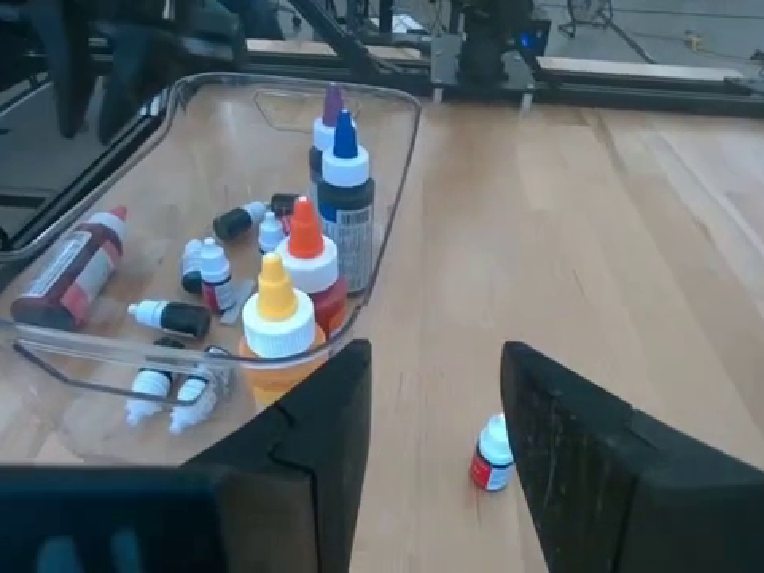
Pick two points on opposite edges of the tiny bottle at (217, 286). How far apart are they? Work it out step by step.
Actual span ≈ 4.6 cm
Edge pixels: (214, 239), (220, 312)
Span in pixels = √((220 − 214)² + (312 − 239)²) = 73 px
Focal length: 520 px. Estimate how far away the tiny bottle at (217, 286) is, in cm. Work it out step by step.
Depth = focal length × actual span / span in pixels = 520 × 4.6 / 73 = 32.8 cm
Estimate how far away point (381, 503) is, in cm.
23.7
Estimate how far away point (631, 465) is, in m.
0.060
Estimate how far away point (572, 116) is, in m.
0.599
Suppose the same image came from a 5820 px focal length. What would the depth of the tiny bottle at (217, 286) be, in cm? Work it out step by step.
Depth = focal length × actual span / span in pixels = 5820 × 4.6 / 73 = 366.7 cm
